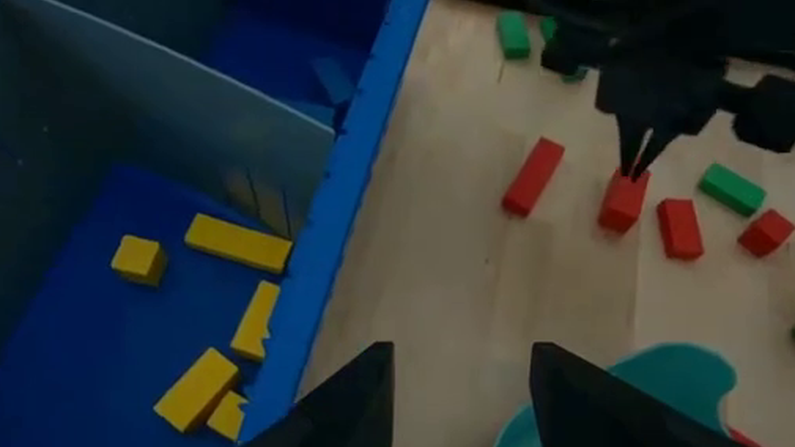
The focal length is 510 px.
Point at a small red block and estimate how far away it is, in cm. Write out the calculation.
Position in the image: (622, 200)
Opposite edges: (604, 195), (642, 206)
Span in pixels = sqrt((642 - 604)^2 + (206 - 195)^2) = 40 px
Physical span: about 3.7 cm
Depth = focal length * physical span / span in pixels = 510 * 3.7 / 40 = 47.2 cm
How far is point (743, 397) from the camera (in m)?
0.45
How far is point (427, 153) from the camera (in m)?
0.54
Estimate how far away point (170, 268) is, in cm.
45.0
